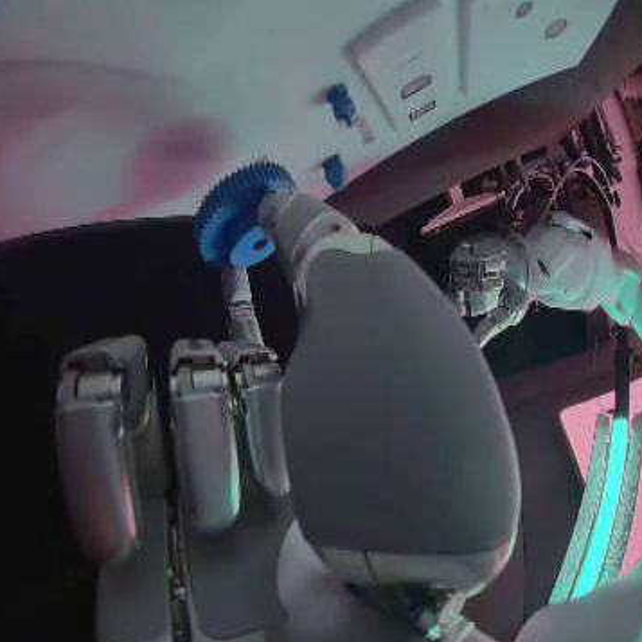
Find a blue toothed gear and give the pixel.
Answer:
(243, 214)

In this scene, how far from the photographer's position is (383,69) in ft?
0.349

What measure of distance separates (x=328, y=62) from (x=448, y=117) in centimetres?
15.3

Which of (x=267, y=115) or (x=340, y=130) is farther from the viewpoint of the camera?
(x=340, y=130)

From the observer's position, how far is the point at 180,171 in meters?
0.130

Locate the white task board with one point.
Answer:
(200, 31)

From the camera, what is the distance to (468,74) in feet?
0.412

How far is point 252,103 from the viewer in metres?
0.107

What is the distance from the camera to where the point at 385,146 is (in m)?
0.220

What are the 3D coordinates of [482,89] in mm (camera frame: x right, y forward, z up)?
(142, 146, 156)

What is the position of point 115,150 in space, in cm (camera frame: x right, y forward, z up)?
(-10.1, 8.2, 6.9)

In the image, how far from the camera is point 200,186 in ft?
0.512

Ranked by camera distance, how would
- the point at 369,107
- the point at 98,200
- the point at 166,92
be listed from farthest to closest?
the point at 369,107, the point at 98,200, the point at 166,92

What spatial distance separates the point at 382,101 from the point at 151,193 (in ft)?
0.543

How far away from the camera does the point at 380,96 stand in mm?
129

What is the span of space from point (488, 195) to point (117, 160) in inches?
65.28

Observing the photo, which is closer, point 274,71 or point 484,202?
point 274,71

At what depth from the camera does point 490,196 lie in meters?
1.189

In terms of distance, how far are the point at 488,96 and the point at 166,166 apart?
271mm
